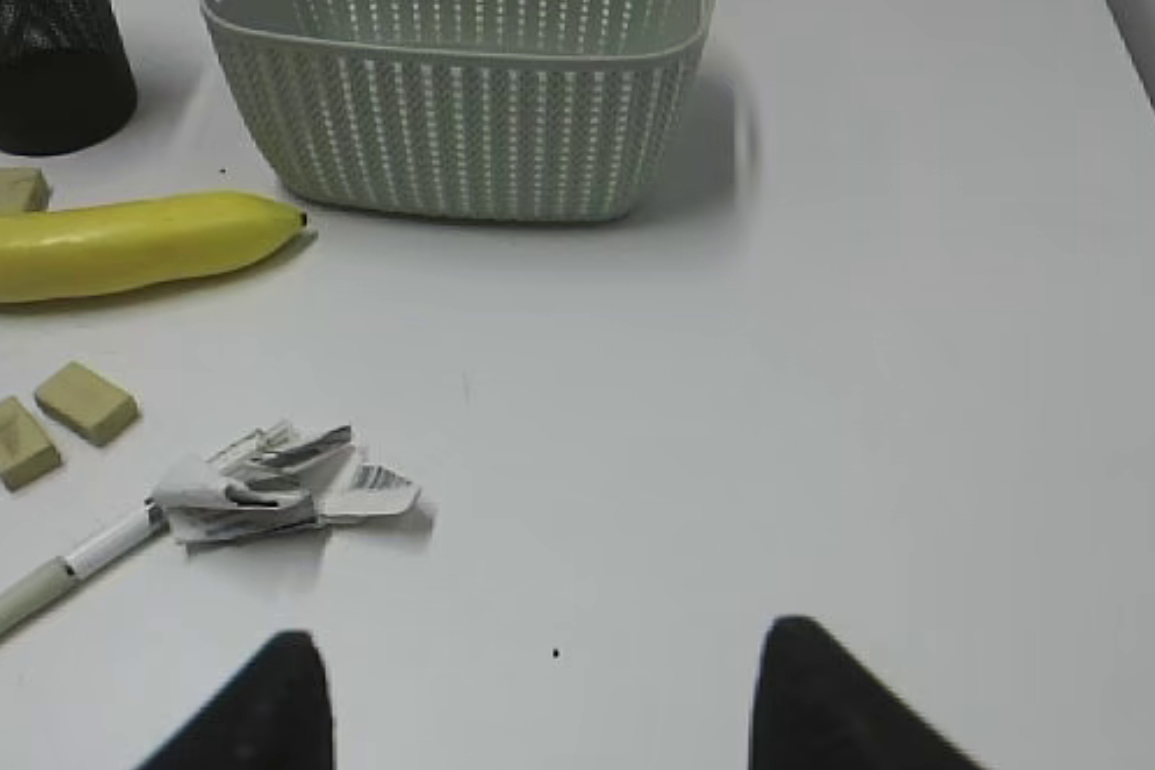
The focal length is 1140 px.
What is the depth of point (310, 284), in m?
0.488
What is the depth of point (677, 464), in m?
0.429
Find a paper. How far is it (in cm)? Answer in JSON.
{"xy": [282, 482], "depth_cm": 41.2}
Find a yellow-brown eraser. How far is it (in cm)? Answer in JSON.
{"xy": [3, 431], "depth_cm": 42.2}
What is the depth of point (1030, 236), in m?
0.511
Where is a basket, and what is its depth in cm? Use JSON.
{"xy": [472, 89], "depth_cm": 44.5}
